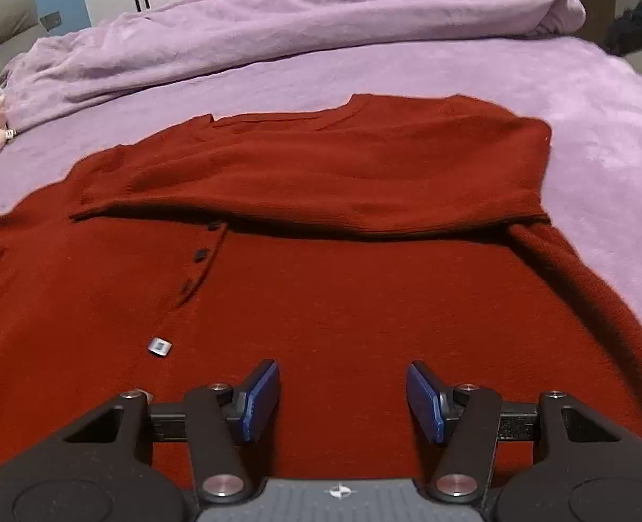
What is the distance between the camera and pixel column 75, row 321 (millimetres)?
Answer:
~213 millimetres.
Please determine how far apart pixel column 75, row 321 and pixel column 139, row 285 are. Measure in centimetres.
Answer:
~5.1 centimetres.
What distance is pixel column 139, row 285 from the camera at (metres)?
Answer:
~0.232 metres.
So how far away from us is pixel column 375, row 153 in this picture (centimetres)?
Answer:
~30.0 centimetres.
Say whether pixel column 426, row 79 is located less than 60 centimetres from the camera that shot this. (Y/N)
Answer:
Y.
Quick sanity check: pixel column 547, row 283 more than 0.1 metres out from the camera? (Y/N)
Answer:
Y.
